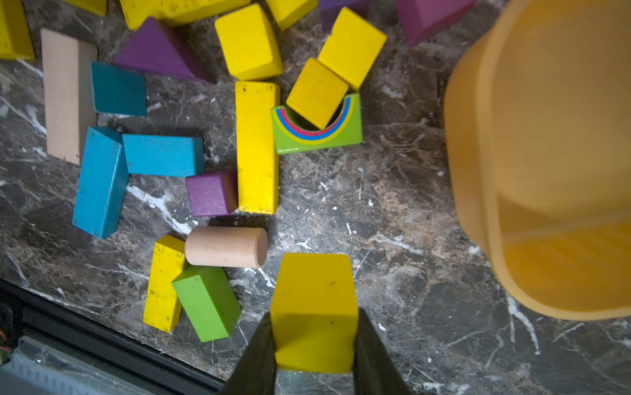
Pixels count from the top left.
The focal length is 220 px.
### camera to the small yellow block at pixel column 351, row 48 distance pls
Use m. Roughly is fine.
Seen from the camera, the small yellow block at pixel column 351, row 48 lies at a depth of 0.13 m.

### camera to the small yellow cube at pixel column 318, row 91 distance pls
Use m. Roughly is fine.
Seen from the camera, the small yellow cube at pixel column 318, row 91 lies at a depth of 0.14 m.

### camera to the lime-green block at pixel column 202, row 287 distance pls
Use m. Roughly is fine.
Seen from the camera, the lime-green block at pixel column 202, row 287 lies at a depth of 0.18 m.

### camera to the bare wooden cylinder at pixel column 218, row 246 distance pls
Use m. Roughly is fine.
Seen from the camera, the bare wooden cylinder at pixel column 218, row 246 lies at a depth of 0.17 m.

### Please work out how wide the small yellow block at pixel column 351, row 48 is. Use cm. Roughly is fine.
The width across the small yellow block at pixel column 351, row 48 works out to 3 cm.

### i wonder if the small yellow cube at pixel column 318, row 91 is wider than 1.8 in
No

